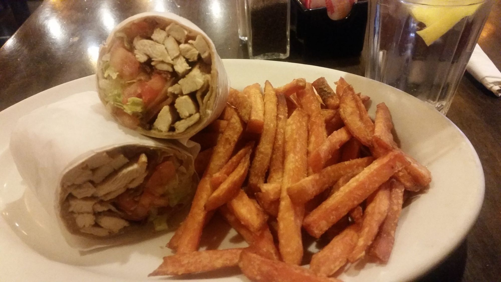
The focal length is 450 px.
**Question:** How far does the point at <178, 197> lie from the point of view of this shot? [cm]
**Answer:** The depth is 28.2 cm.

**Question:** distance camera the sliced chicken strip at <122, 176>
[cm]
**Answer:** The camera is 25.1 cm from the sliced chicken strip at <122, 176>.

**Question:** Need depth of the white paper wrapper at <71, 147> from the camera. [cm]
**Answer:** Maybe 24.3 cm.

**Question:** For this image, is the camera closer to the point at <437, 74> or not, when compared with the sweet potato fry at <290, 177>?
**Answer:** nope

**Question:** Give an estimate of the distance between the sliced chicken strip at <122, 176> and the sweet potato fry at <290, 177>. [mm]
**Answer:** About 93 mm, straight-line.

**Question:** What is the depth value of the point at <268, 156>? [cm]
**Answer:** It's 26.0 cm away.

